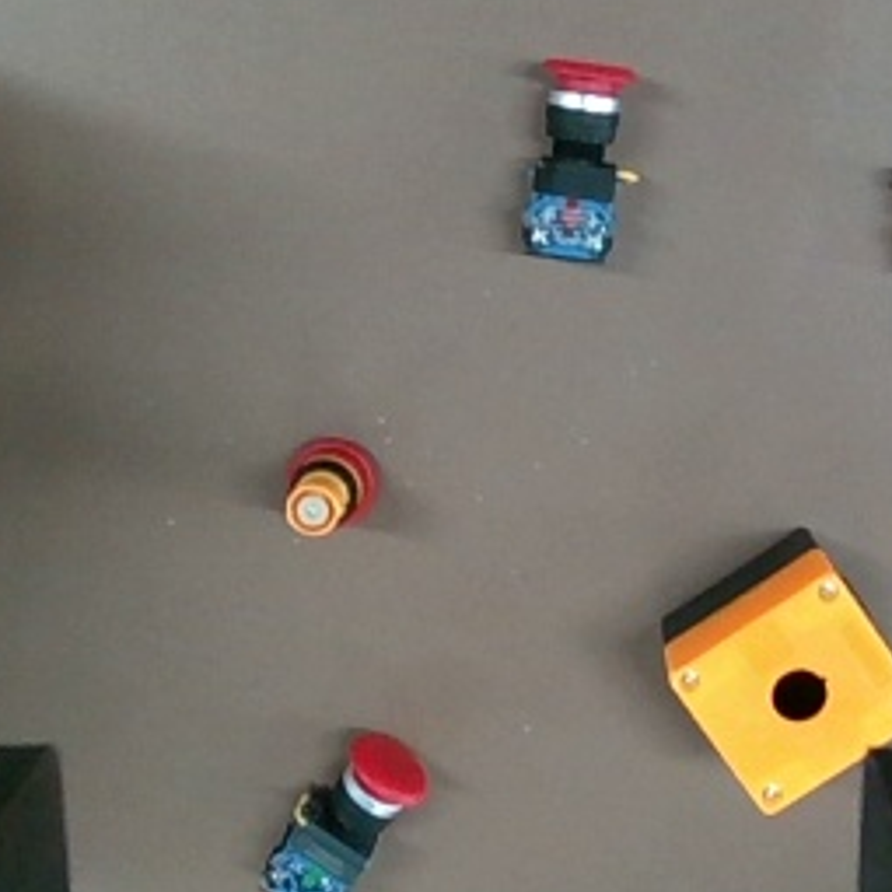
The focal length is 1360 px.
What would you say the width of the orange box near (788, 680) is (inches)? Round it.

About 3 in across.

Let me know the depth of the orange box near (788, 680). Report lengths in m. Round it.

Its depth is about 0.53 m.

